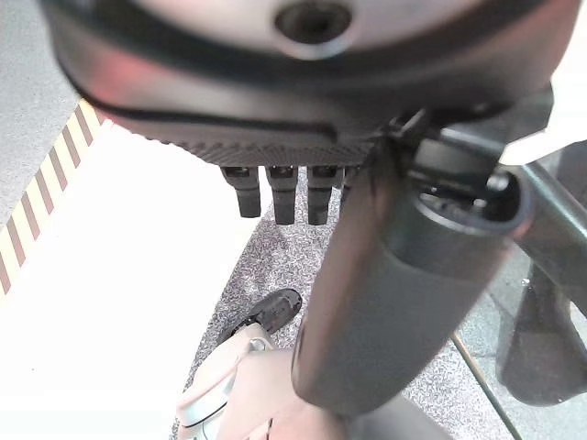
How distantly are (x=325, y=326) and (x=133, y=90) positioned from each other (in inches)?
2.50

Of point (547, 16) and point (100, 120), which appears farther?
point (100, 120)

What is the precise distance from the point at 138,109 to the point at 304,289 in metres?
0.562

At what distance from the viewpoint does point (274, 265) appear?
0.599 m

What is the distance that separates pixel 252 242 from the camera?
60.4cm

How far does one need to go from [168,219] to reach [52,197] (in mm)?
240

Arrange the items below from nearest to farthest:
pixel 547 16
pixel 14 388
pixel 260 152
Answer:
1. pixel 547 16
2. pixel 260 152
3. pixel 14 388

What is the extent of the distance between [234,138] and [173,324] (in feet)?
1.930

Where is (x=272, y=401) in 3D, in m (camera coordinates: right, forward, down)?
(-0.017, 0.142, 0.087)

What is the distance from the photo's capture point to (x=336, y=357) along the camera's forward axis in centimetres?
7.1

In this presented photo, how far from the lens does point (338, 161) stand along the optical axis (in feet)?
0.250

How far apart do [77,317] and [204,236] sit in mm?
282

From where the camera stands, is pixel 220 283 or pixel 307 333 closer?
pixel 307 333

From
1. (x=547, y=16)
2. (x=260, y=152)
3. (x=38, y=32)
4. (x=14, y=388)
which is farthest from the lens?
(x=38, y=32)

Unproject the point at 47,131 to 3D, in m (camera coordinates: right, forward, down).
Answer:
(-0.574, 0.604, -0.224)

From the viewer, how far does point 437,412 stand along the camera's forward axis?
1.810 ft

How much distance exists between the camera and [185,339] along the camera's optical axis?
549mm

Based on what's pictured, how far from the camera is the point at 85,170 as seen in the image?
0.595 meters

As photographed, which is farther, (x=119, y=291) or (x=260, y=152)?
(x=119, y=291)

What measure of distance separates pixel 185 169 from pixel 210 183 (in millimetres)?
65

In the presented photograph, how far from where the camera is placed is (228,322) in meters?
0.564

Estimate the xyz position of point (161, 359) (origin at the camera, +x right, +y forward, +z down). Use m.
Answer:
(-0.280, 0.537, 0.248)

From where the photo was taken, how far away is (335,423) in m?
0.101
